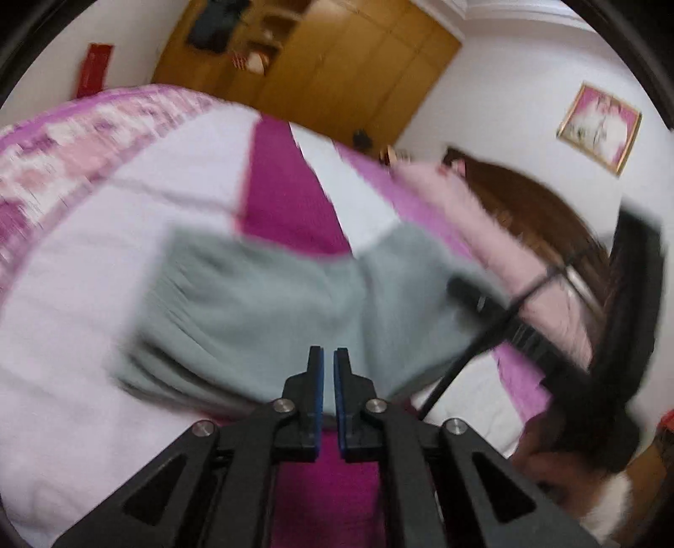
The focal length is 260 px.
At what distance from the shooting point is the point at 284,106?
2123 millimetres

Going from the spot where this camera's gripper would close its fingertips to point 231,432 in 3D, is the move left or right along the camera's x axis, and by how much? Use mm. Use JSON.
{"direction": "left", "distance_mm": 29}

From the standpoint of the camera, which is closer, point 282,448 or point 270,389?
point 282,448

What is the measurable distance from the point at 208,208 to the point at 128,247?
0.417ft

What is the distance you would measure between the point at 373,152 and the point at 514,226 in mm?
2008

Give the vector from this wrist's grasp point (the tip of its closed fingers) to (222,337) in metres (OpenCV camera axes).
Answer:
(-0.071, 0.000, 0.036)

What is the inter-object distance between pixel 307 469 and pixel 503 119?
243.8cm

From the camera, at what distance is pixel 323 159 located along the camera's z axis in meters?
0.848

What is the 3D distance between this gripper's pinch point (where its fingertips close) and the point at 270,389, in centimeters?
5.5

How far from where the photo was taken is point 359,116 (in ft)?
7.706

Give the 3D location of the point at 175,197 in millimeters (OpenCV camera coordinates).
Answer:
(-189, -114, 271)

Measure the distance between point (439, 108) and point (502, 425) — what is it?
291.8 cm

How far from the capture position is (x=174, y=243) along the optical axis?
8.13 inches

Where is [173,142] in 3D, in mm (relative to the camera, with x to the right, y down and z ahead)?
(-291, -277, 373)

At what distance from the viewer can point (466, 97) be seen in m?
1.720

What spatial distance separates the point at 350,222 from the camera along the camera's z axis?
1.588ft

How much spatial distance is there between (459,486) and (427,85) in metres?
3.361

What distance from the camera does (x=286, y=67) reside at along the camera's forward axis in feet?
5.972

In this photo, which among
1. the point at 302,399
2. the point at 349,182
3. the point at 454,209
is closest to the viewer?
the point at 302,399

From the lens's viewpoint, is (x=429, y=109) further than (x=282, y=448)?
Yes

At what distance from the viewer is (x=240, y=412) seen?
14.2 cm

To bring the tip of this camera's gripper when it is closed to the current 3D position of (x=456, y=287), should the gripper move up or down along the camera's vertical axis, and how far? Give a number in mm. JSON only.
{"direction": "up", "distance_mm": 35}

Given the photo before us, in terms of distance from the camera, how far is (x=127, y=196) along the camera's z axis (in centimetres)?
22.5

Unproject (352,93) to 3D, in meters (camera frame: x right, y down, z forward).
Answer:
(0.279, -2.034, 2.141)

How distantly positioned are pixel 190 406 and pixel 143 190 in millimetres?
269

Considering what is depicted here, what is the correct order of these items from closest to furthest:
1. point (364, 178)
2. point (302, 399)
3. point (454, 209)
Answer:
point (302, 399) < point (364, 178) < point (454, 209)

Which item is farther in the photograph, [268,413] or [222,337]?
[222,337]
